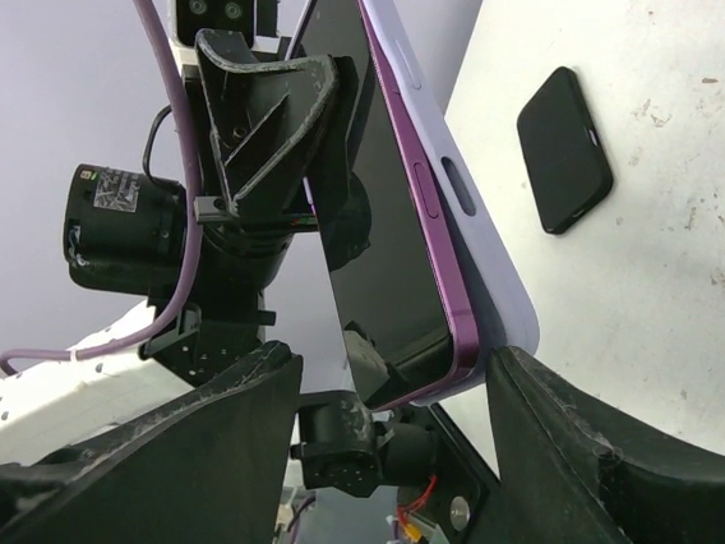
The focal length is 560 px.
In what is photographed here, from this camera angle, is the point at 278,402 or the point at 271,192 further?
the point at 271,192

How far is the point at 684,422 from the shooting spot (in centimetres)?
32.2

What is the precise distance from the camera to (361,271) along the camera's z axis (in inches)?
7.37

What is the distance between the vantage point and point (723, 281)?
31.8 cm

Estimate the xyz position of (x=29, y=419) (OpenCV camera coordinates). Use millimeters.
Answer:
(-235, 105, 406)

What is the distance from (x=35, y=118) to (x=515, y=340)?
0.670 metres

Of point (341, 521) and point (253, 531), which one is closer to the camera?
point (253, 531)

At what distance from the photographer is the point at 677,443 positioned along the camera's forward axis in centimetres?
7.7

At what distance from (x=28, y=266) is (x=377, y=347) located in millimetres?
644

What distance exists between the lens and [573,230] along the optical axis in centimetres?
45.0

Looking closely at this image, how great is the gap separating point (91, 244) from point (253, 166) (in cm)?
12.6

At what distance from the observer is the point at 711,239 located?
0.331 meters

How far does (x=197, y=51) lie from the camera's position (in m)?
0.267

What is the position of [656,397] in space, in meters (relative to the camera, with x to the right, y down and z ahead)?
(0.191, 0.081, 0.343)

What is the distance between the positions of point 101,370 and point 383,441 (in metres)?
0.265

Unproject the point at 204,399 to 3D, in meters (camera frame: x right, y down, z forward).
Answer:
(-0.028, 0.022, 0.099)

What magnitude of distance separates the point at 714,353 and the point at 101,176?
14.41 inches

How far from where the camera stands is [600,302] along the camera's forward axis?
406 millimetres

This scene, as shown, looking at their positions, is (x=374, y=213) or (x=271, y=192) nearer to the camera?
(x=374, y=213)

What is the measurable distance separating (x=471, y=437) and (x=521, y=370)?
1.440 feet

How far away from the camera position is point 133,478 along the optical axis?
0.203 ft

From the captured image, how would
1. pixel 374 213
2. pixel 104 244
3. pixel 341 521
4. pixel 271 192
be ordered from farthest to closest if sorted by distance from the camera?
1. pixel 341 521
2. pixel 104 244
3. pixel 271 192
4. pixel 374 213

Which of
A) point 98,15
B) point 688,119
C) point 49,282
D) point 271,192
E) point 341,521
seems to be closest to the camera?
point 271,192
